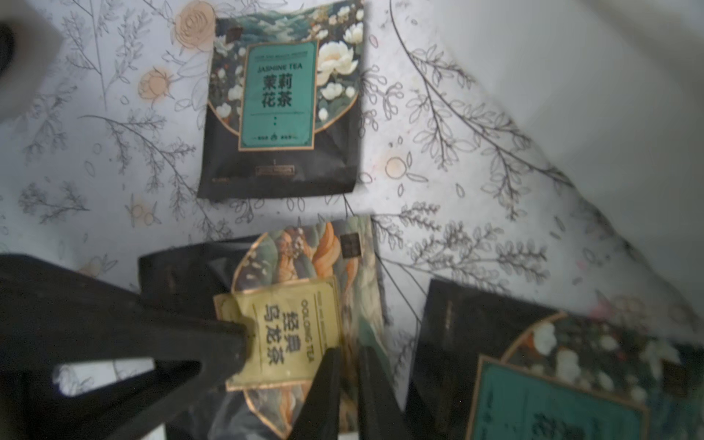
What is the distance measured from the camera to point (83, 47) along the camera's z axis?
0.15m

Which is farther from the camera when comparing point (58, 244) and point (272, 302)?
point (58, 244)

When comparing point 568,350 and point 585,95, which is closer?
point 585,95

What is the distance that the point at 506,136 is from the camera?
10.0 centimetres

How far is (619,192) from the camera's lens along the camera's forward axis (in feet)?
0.23

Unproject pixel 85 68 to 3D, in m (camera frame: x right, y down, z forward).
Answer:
(-0.161, -0.086, 0.151)

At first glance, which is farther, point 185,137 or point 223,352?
point 185,137

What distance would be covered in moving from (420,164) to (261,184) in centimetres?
7.3

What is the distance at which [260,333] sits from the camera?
0.329 feet

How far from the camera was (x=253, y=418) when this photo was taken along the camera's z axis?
0.10 meters

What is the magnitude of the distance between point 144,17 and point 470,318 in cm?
22.9

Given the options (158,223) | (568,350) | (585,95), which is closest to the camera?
(585,95)

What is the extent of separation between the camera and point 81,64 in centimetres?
15.2

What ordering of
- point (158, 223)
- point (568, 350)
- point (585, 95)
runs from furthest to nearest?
point (158, 223)
point (568, 350)
point (585, 95)

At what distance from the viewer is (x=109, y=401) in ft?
0.28

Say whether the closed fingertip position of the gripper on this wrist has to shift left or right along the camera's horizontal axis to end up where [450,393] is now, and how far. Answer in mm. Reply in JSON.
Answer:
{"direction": "right", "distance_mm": 37}

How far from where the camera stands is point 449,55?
0.11m

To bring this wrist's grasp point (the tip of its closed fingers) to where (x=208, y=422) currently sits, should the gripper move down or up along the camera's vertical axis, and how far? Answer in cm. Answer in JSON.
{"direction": "down", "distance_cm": 2.6}

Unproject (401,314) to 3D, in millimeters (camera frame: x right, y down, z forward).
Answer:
(22, 36, 101)

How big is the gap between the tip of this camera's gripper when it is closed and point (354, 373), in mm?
5

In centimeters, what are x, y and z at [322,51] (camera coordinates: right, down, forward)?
(-1.2, -7.3, 11.4)

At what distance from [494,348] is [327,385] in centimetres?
6.2

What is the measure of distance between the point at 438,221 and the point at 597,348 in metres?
0.07

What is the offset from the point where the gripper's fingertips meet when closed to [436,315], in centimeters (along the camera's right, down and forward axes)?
(3.4, -1.6, 0.2)

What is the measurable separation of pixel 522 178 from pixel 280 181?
0.10m

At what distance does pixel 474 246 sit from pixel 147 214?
160 millimetres

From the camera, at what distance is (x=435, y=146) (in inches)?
4.14
